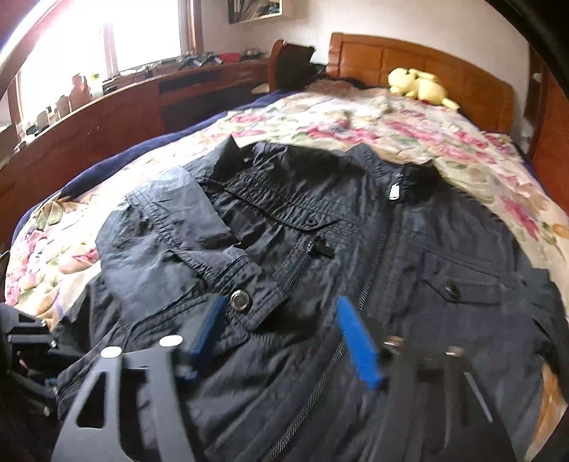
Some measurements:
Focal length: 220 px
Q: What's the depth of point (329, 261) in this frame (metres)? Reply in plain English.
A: The estimated depth of point (329, 261) from the camera is 0.199 metres.
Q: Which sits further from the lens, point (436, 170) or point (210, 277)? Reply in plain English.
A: Between point (210, 277) and point (436, 170), the greater distance from the camera belongs to point (436, 170).
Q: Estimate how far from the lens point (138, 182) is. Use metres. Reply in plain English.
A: The distance between the lens and point (138, 182) is 0.356 metres.
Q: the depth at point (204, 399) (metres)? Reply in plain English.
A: As far as I can tell, point (204, 399) is 0.108 metres from the camera.
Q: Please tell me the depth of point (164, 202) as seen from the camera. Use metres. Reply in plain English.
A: The estimated depth of point (164, 202) from the camera is 0.230 metres.
